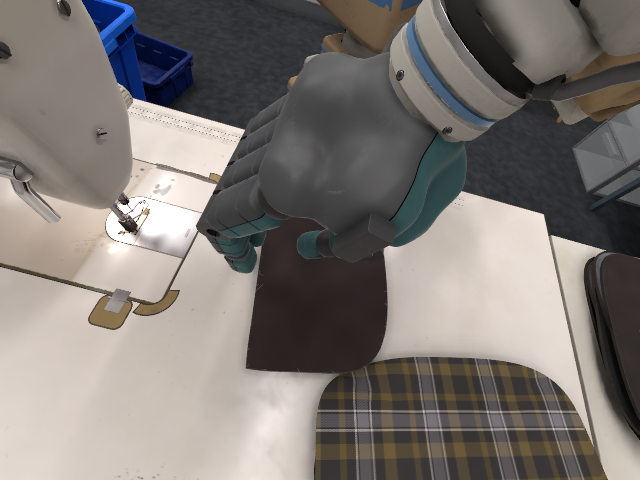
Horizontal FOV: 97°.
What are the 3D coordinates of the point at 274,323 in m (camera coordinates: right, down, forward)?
(-0.049, 0.091, 0.307)

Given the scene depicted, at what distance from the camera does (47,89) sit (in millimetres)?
165

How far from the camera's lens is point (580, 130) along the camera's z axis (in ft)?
6.48

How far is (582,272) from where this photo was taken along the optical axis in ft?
1.52

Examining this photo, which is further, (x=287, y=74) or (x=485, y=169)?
(x=287, y=74)

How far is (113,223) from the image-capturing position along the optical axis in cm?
33.6

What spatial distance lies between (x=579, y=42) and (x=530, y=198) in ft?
6.07

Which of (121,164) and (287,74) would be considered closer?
(121,164)

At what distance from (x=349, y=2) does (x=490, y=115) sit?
74.8 cm

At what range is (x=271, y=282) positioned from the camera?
0.33m

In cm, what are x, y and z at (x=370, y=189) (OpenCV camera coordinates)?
(2.2, -2.2, 12.3)

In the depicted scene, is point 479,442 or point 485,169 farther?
point 485,169

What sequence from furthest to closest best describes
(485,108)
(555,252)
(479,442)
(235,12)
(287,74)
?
(235,12) > (287,74) > (555,252) > (479,442) > (485,108)

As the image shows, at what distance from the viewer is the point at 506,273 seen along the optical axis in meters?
0.39

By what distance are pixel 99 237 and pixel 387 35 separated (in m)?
0.70

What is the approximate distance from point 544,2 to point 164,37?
7.439 ft

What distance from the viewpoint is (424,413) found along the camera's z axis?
0.919 ft

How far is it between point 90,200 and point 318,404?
0.904 feet

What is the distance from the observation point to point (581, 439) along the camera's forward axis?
0.29 m

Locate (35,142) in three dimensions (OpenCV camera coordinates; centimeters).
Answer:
(-17.1, -5.9, 17.0)

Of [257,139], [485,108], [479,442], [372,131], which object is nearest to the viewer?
[485,108]

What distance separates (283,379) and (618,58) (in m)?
0.32

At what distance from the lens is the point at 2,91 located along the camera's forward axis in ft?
0.48
